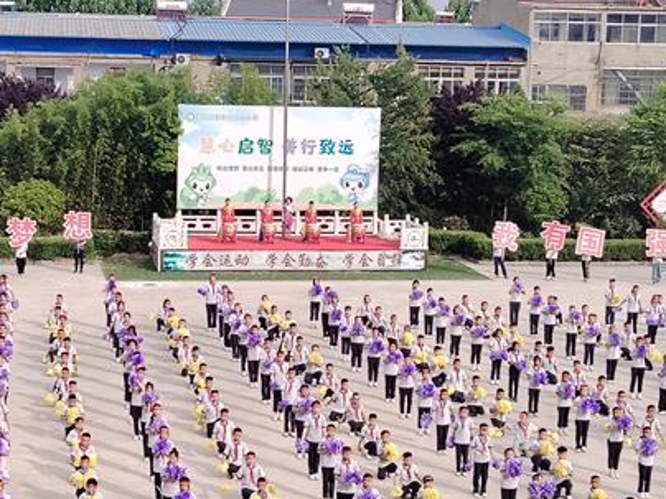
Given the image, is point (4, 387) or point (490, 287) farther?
point (490, 287)

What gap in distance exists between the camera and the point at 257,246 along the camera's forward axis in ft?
109

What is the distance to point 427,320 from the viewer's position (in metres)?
25.6

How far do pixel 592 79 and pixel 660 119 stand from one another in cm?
1623

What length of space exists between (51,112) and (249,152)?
610 cm

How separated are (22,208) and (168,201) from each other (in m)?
4.10

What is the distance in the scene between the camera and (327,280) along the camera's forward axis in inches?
1270

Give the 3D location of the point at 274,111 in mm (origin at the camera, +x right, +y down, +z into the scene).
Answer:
(-1458, -3438, 34233)

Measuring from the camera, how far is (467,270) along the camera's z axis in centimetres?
3407

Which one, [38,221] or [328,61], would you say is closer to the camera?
[38,221]

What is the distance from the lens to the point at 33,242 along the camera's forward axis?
109ft

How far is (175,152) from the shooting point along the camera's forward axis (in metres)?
36.1

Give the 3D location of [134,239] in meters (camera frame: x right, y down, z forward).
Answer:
(-5.10, -0.26, 35.10)

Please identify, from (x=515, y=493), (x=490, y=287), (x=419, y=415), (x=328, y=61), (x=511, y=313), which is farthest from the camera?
(x=328, y=61)

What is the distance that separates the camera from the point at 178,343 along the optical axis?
74.0 ft

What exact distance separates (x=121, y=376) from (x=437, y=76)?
110 feet

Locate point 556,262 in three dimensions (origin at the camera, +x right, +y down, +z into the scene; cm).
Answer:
(571, 35, 3552)

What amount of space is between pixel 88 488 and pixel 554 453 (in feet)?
19.8

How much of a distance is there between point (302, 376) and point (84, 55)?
34043mm

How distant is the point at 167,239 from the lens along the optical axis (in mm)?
32686

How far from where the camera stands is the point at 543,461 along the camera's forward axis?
17005mm

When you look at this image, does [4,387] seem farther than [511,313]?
No

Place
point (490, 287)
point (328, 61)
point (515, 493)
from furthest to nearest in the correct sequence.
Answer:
point (328, 61) → point (490, 287) → point (515, 493)
